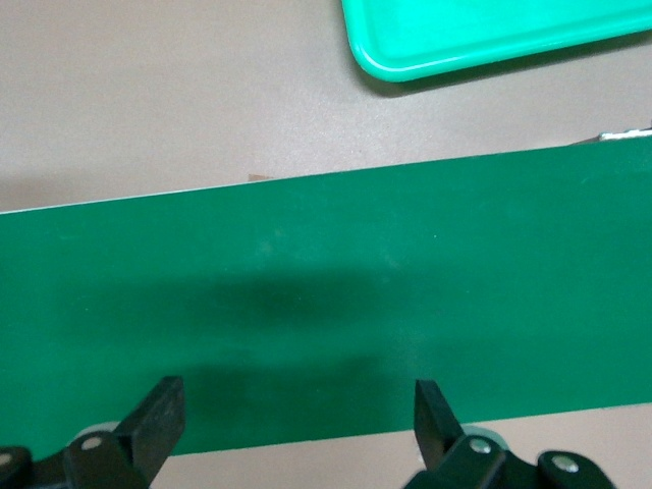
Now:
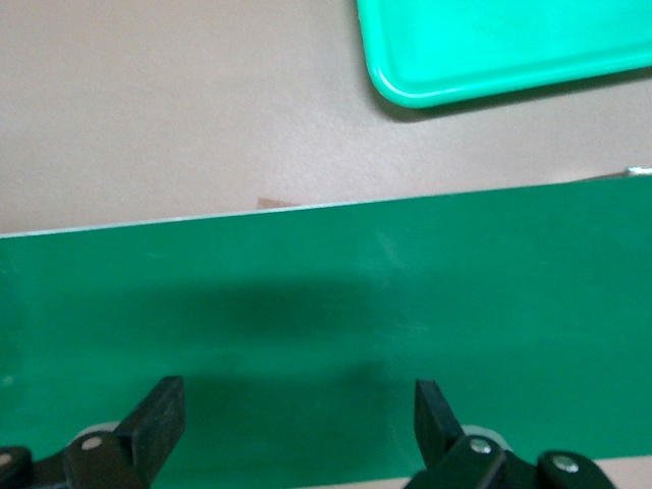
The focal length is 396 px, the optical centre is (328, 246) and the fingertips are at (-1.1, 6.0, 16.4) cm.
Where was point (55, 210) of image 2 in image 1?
[54, 190]
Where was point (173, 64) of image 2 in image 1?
[162, 46]
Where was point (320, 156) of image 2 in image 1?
[307, 132]
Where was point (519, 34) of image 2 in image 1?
[498, 6]
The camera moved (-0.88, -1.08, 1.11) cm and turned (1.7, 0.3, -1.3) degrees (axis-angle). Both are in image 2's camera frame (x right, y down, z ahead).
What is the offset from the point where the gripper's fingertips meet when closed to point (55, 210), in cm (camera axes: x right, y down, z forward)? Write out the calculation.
Match in image 1: (54, 190)
Lens distortion: small
With the camera's turn undone = (54, 190) rotated by (-1.7, -0.3, 1.3) degrees = (53, 196)
Shift in y = 196 − 210 = -14 px
Pixels from centre = 196 − 246 = -50 px
Depth = (focal length × move down − pixels from centre × move ahead) / shift = (396 × (-1.08) − (-50) × 1.11) / (-14) = (-427.68 − (-55.5)) / (-14) = -372.18 / (-14) = 26.6 cm
Right of the camera ≈ -18.6 cm
Down from the camera ≈ -2.4 cm
Offset = (right, down, depth) − fingertips = (-18.6, -2.4, 26.6) − (-1.1, 6.0, 16.4) = (-17.5, -8.4, 10.2) cm
Is that point where the fingertips would close? no
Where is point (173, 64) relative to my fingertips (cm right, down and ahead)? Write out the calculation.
Match in image 1: (162, 46)
Lens distortion: small
With the camera's turn undone = (162, 46) rotated by (-1.7, -0.3, 1.3) degrees = (166, 56)
Shift in y = 56 − 64 = -8 px, too small to triangulate
Depth by eye ≈ 26.5 cm
Right of the camera ≈ -10.5 cm
Down from the camera ≈ -12.3 cm
Offset = (right, down, depth) − fingertips = (-10.5, -12.3, 26.5) − (-1.1, 6.0, 16.4) = (-9.4, -18.3, 10.1) cm
Is that point where the fingertips would close? no
